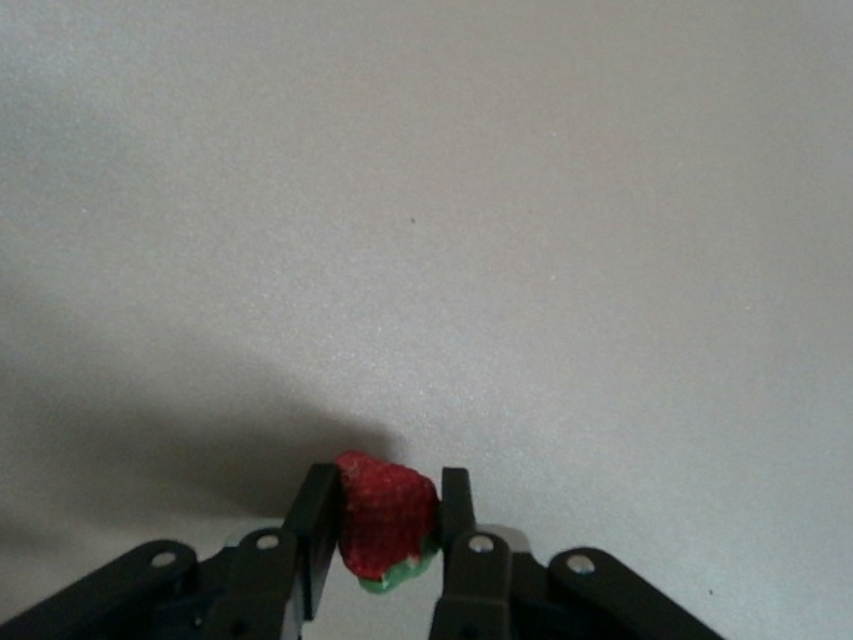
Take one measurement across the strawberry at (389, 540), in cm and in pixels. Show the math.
Physical size ≈ 2.9 cm
Edges: (386, 461), (392, 585)
Size in the image = √((392 − 386)² + (585 − 461)²) = 124 px
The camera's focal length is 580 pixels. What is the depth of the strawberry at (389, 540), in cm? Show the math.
Distance = focal length × physical size ÷ size in the image = 580 × 2.9 ÷ 124 = 13.6 cm
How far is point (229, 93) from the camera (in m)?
0.141
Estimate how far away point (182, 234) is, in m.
0.139
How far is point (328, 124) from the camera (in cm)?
15.1
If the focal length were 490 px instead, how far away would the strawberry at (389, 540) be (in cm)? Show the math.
Distance = focal length × physical size ÷ size in the image = 490 × 2.9 ÷ 124 = 11.5 cm
